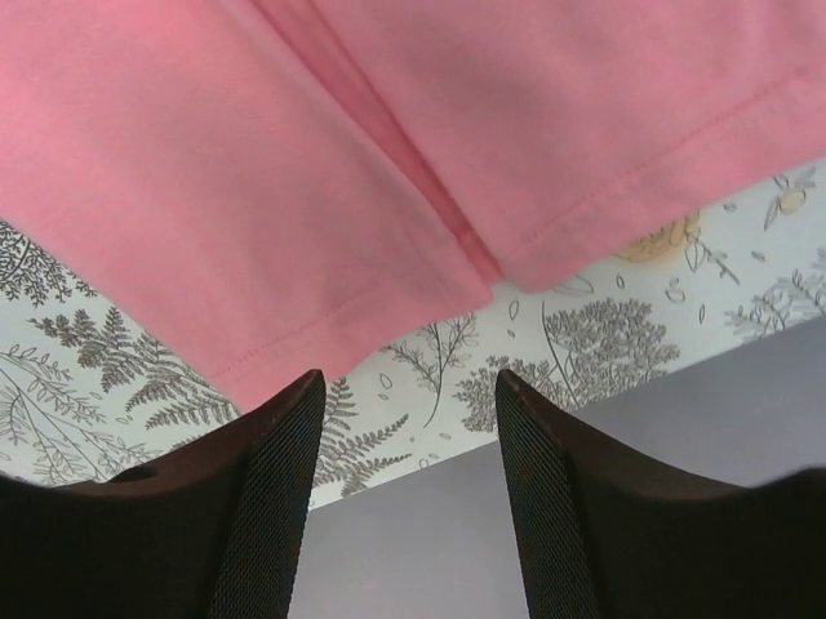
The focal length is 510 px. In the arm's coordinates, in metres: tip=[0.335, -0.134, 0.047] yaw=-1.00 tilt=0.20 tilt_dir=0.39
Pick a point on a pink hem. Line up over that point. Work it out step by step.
Pink hem: at (387, 129)
Going straight down, the gripper lands at: (406, 311)
Offset right in the picture ≈ -0.005 m
Offset up in the picture ≈ 0.061 m
Picture right, in the arm's axes = (cos(yaw), sin(yaw)) = (cos(-1.00), sin(-1.00)) = (0.540, -0.841)
Picture up, in the arm's axes = (-sin(yaw), cos(yaw)) = (0.841, 0.540)
Move = offset right × picture right + offset up × picture up = -0.005 × (0.540, -0.841) + 0.061 × (0.841, 0.540) = (0.049, 0.037) m
Goal = tip + move = (0.335, -0.134) + (0.049, 0.037) = (0.384, -0.097) m
Distance to move = √(0.049² + 0.037²) = 0.061 m
Lined up to begin with (within 0.02 m)? 0.061 ≥ 0.02, so no
